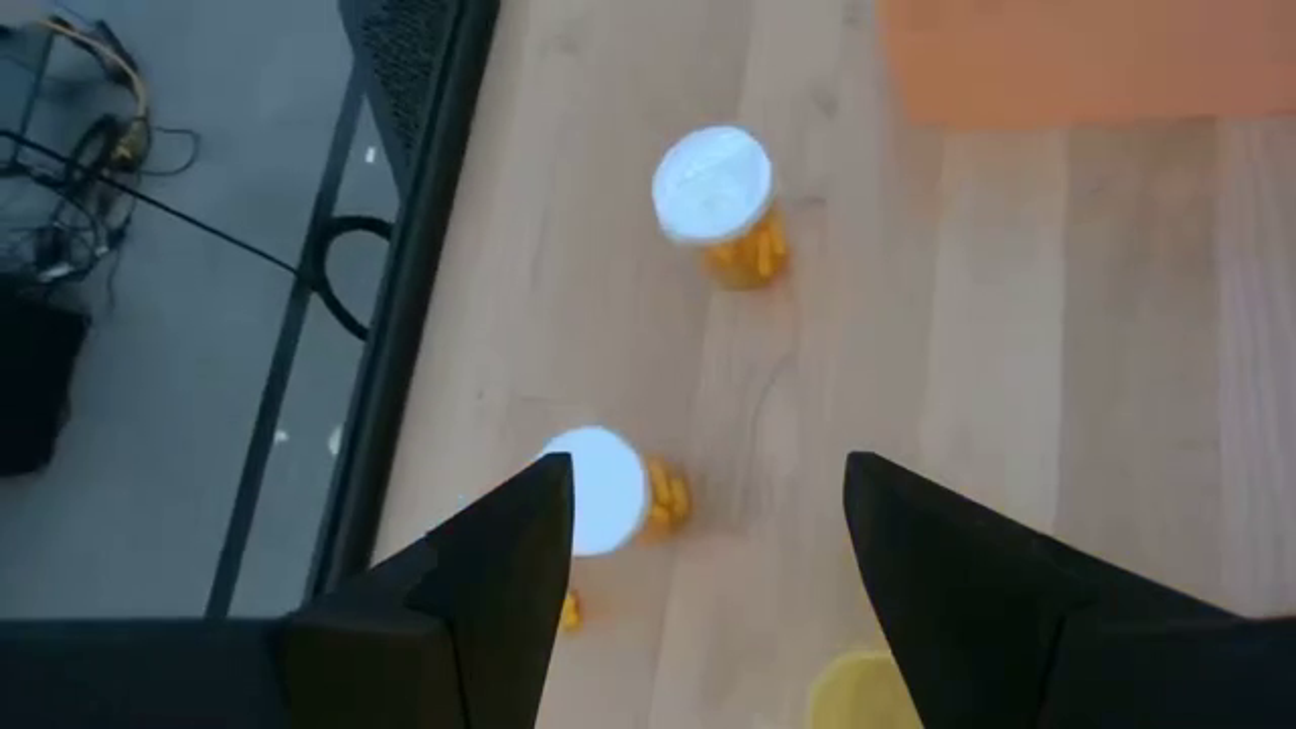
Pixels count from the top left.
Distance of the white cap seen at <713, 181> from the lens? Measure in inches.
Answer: The camera is 9.3 in from the white cap seen at <713, 181>.
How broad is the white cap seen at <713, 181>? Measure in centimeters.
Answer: 4.2 cm wide.
